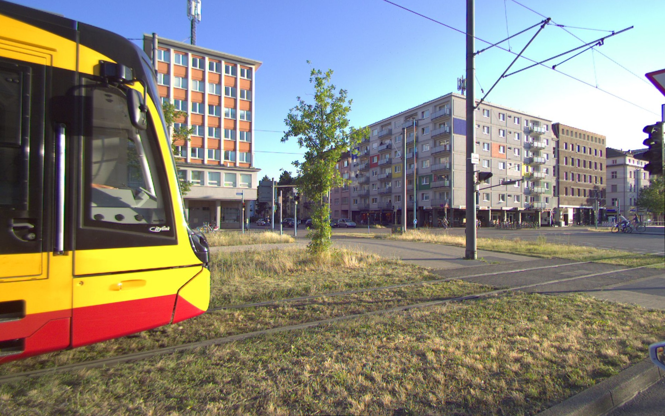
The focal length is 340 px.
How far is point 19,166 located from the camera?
2.95 meters

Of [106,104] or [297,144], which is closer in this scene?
[106,104]

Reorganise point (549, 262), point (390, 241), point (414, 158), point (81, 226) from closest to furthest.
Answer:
point (81, 226) < point (549, 262) < point (390, 241) < point (414, 158)

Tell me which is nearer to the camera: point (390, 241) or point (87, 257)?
point (87, 257)

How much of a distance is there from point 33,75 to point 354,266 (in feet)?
25.6

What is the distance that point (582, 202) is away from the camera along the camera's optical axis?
76715 mm

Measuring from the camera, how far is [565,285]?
7205 mm

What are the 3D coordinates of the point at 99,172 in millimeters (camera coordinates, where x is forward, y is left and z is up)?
(5017, 3459, 536)

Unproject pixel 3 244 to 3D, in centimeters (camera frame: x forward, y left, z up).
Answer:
(286, 278, -27)

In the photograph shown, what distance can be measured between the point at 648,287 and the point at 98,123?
9.75 meters

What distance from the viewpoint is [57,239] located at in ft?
9.96

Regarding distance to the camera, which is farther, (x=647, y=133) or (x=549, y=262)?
(x=549, y=262)

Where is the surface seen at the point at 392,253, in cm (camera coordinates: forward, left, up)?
(1234, -206, -149)

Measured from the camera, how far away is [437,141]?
191 ft

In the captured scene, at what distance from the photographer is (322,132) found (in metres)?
9.82

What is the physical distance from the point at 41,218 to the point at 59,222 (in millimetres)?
166

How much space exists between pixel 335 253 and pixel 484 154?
5667cm

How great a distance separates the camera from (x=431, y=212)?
58476 millimetres

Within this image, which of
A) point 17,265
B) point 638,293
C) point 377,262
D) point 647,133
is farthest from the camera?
point 377,262

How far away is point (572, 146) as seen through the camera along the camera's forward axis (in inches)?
2931

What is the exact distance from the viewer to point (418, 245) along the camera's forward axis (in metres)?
15.0

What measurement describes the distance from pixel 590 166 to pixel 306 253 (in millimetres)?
91639

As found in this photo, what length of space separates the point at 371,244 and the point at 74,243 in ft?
41.7
